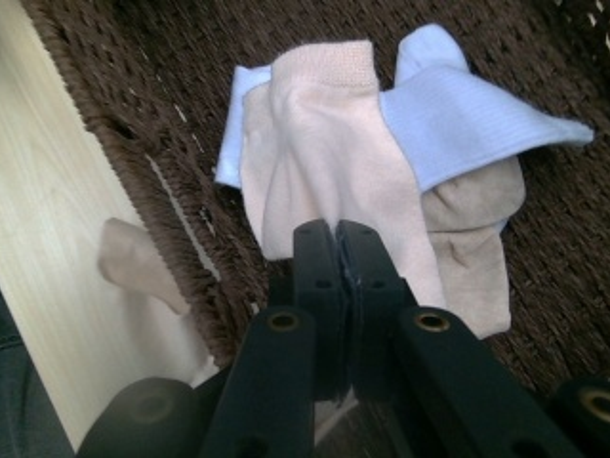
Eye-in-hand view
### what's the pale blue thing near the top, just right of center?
a light blue sock

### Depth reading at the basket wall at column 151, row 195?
17.1 cm

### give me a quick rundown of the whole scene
A black gripper is positioned over a few pale pink, beige and light blue socks in a dark brown woven basket. Another pale sock lies outside the basket on a light wood surface at the left.

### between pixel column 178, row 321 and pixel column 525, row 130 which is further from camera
pixel column 178, row 321

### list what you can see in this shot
Pale pink, beige and light blue socks, a brown woven basket, a light wood surface and a black gripper.

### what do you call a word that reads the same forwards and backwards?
It's called a palindrome.

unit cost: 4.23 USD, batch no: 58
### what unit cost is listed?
4.23 USD

